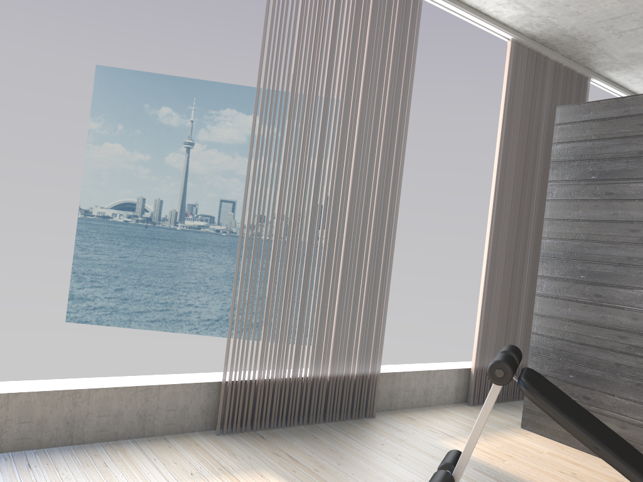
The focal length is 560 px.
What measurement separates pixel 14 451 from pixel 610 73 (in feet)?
16.3

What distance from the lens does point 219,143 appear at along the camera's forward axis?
32.3 m

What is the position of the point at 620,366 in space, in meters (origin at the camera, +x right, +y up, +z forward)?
(1.72, -0.72, 3.21)

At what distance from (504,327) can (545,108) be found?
176 cm

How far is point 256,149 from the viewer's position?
294 centimetres

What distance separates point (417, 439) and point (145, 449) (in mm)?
1507

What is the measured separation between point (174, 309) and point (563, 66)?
1180 inches

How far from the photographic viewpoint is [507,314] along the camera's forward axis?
4290mm

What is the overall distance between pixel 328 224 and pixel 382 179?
0.50 metres

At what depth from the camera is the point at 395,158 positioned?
3.52 m

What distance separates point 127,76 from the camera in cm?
3178

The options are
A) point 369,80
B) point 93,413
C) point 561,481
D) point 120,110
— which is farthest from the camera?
point 120,110

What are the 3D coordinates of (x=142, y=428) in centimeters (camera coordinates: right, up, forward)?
(-88, -92, 275)

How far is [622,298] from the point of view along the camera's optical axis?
127 inches

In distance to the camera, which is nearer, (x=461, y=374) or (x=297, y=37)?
(x=297, y=37)

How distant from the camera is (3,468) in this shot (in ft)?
7.41

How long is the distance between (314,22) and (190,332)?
1210 inches

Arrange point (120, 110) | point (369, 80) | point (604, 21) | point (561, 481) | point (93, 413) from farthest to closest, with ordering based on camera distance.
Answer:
point (120, 110)
point (604, 21)
point (369, 80)
point (561, 481)
point (93, 413)

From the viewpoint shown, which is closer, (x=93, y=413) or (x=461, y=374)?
(x=93, y=413)

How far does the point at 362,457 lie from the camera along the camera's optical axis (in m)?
2.83

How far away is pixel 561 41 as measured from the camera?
416cm

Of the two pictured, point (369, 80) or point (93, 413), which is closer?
point (93, 413)

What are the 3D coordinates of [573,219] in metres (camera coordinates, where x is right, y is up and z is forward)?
(1.59, 0.14, 3.52)
